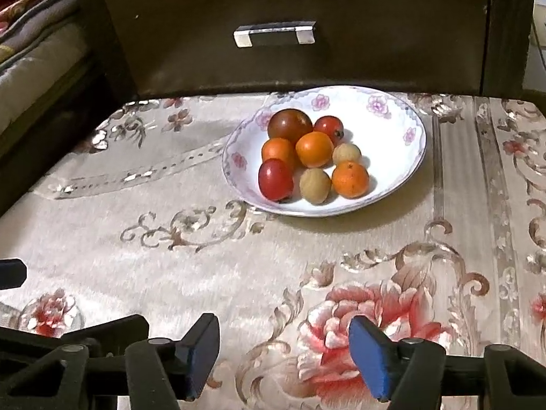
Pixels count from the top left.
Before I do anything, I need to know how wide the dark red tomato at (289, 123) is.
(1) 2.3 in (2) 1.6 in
2
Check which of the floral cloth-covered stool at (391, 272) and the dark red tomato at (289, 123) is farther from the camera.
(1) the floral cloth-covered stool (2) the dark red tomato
2
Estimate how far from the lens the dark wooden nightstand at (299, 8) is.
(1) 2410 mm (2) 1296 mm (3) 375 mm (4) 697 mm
3
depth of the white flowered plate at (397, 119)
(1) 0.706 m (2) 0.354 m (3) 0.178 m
2
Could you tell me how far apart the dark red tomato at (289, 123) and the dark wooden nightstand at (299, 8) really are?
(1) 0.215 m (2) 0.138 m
2
